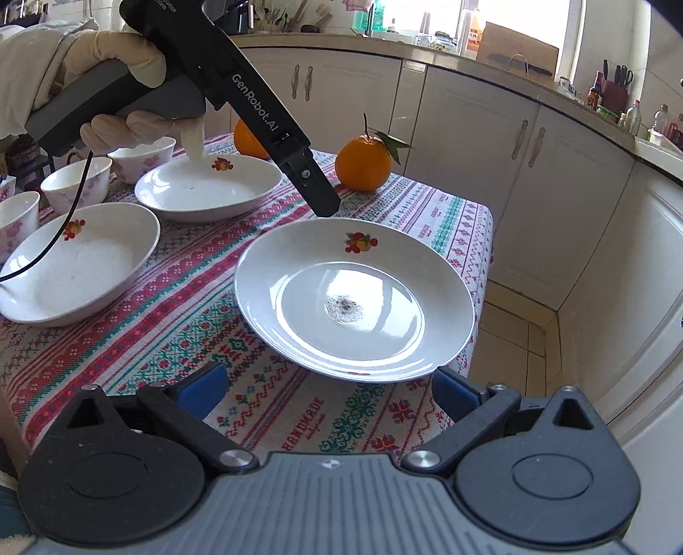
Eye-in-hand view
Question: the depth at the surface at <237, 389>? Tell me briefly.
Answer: That's 18.5 cm.

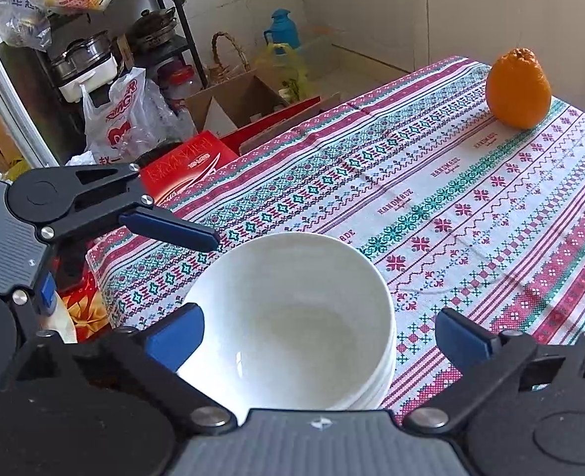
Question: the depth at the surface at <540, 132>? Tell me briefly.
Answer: That's 34.9 cm.

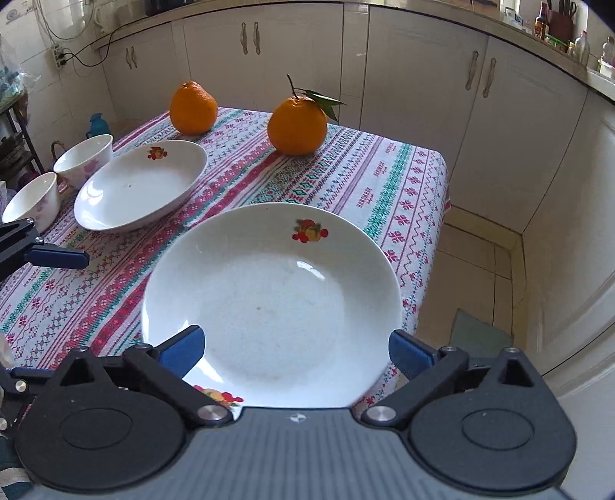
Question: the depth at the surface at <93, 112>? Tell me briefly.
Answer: That's 130.8 cm.

